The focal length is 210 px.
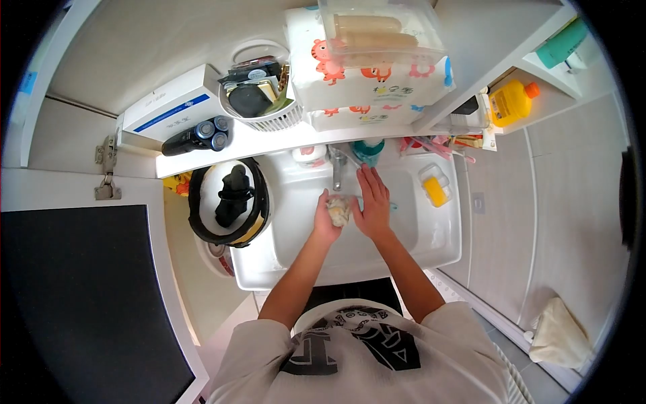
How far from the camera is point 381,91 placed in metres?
0.172

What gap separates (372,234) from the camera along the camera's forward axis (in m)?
0.458

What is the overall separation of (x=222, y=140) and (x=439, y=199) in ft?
2.123

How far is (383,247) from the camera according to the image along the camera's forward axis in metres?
0.451

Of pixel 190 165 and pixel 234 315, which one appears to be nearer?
pixel 190 165

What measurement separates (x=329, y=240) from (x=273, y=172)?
28.1cm

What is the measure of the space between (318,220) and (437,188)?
41.5 centimetres

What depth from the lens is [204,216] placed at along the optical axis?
505mm

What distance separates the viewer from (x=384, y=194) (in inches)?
18.67

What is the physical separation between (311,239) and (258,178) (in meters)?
0.205

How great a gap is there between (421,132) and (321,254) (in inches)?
13.86

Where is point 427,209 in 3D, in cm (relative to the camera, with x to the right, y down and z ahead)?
(36.8, 4.2, 63.1)

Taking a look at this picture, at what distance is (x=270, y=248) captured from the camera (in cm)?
67.6

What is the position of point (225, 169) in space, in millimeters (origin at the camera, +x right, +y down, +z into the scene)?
(-264, -81, 551)

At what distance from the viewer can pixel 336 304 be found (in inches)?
21.98

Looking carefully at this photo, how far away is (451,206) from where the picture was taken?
60.2 centimetres

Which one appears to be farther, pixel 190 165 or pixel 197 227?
pixel 197 227

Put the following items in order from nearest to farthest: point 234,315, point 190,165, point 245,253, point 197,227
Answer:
1. point 190,165
2. point 197,227
3. point 245,253
4. point 234,315

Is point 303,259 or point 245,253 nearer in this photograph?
point 303,259

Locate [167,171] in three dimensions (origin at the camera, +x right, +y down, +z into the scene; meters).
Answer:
(-0.324, -0.056, 0.358)

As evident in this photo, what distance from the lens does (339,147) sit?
48.3cm

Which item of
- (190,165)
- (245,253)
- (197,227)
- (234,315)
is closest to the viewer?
(190,165)

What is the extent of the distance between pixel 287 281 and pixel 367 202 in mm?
256
